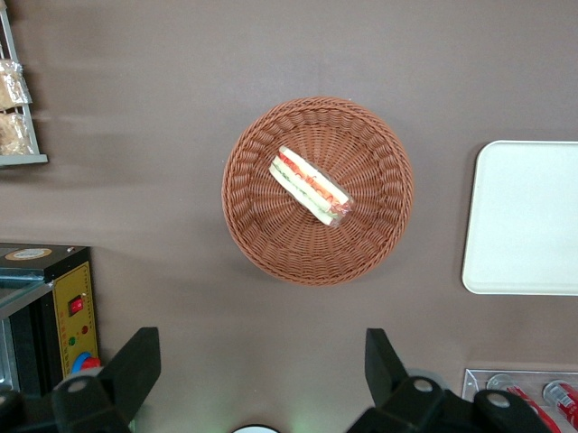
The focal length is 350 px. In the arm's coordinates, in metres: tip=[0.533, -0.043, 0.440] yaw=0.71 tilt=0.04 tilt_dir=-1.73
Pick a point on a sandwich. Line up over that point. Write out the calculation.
Sandwich: at (310, 186)
Spot straight below the gripper: (290, 203)
Offset right in the picture ≈ 0.031 m
Offset up in the picture ≈ 0.036 m
Picture right, in the arm's axes = (cos(yaw), sin(yaw)) = (cos(0.71), sin(0.71)) = (0.758, 0.652)
Picture up, in the arm's axes = (-sin(yaw), cos(yaw)) = (-0.652, 0.758)
Move = offset right × picture right + offset up × picture up = 0.031 × (0.758, 0.652) + 0.036 × (-0.652, 0.758) = (0.000, 0.048) m
Goal = tip + move = (0.533, -0.043) + (0.000, 0.048) = (0.533, 0.005) m
Distance to move = √(0.000² + 0.048²) = 0.048 m
Lined up before the move (within 0.02 m)? 0.048 ≥ 0.02, so no
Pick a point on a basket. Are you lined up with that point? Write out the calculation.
Basket: at (253, 234)
Spot straight below the gripper: (290, 203)
Offset right in the picture ≈ -0.061 m
Offset up in the picture ≈ -0.049 m
Picture right, in the arm's axes = (cos(yaw), sin(yaw)) = (cos(0.71), sin(0.71)) = (0.758, 0.652)
Picture up, in the arm's axes = (-sin(yaw), cos(yaw)) = (-0.652, 0.758)
Move = offset right × picture right + offset up × picture up = -0.061 × (0.758, 0.652) + (-0.049) × (-0.652, 0.758) = (-0.014, -0.077) m
Goal = tip + move = (0.533, -0.043) + (-0.014, -0.077) = (0.519, -0.120) m
Distance to move = √((-0.014)² + (-0.077)²) = 0.078 m
Lined up (within 0.02 m)? 0.078 ≥ 0.02, so no
